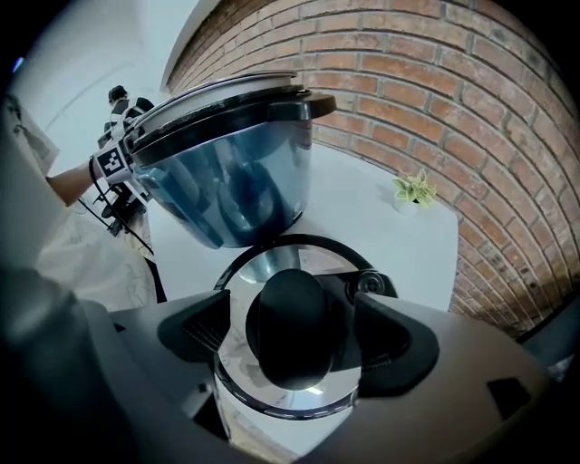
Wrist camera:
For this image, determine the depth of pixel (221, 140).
3.6 inches.

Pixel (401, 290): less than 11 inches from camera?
Yep.

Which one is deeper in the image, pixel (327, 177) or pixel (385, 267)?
Pixel (327, 177).

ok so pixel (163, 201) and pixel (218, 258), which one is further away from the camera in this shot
Pixel (218, 258).

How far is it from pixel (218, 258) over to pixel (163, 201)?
5.5 inches.

